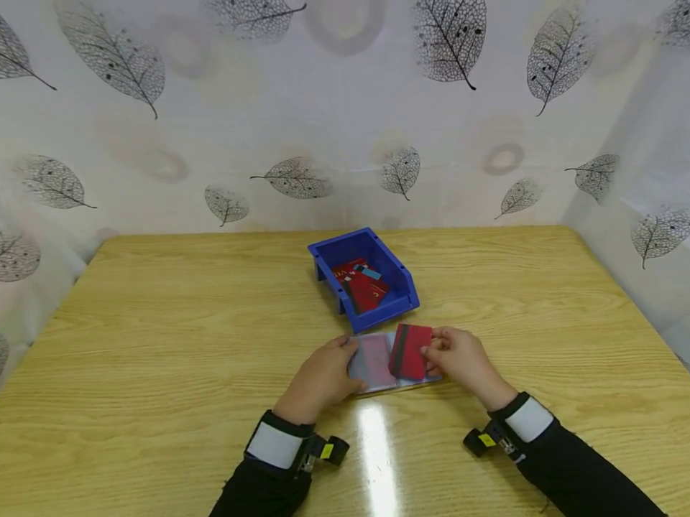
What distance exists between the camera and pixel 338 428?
44.6 centimetres

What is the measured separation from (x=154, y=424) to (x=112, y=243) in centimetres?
42.9

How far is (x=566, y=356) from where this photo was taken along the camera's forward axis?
1.670ft

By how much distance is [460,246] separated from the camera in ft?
2.239

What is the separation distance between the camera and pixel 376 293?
1.955 feet

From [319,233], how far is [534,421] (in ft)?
1.730

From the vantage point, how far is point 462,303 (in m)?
0.580

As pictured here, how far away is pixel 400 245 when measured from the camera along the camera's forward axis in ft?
2.263

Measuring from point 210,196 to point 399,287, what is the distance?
0.390m

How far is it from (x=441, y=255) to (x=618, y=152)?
373mm

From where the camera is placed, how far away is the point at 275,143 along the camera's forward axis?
552 mm

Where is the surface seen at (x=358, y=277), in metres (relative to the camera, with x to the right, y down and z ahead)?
(0.026, 0.038, 0.619)

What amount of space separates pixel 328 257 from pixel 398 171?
0.219m

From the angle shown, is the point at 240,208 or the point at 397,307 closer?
the point at 397,307

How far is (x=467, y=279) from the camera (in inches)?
24.41

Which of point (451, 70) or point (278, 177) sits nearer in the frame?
point (451, 70)

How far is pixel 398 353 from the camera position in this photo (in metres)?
0.498

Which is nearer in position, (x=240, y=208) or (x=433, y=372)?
(x=433, y=372)

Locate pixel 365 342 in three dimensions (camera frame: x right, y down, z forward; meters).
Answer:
(0.032, 0.141, 0.515)

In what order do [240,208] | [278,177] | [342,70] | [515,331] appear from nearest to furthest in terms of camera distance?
[342,70], [515,331], [278,177], [240,208]

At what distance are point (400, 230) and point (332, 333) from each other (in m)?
0.299

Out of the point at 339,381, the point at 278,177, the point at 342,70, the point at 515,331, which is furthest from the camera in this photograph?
the point at 278,177

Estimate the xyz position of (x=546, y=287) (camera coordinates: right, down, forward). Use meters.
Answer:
(0.378, 0.059, 0.606)
